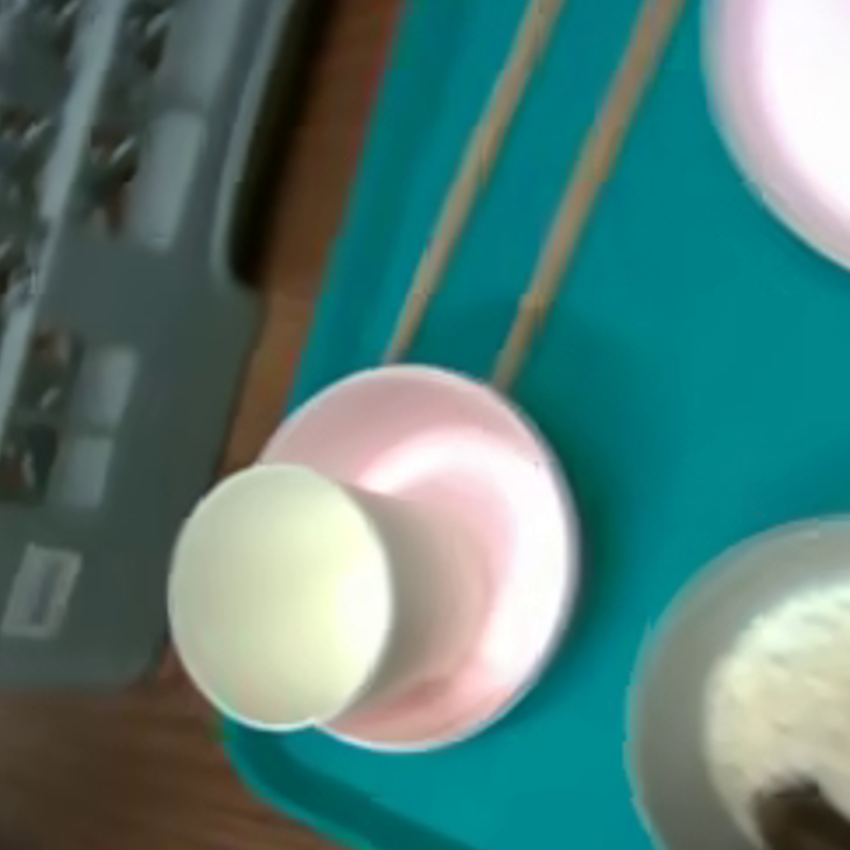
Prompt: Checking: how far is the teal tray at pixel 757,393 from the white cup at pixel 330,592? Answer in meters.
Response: around 0.146 m

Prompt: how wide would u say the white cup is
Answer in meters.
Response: around 0.090 m

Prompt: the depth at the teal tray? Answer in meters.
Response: around 0.349 m

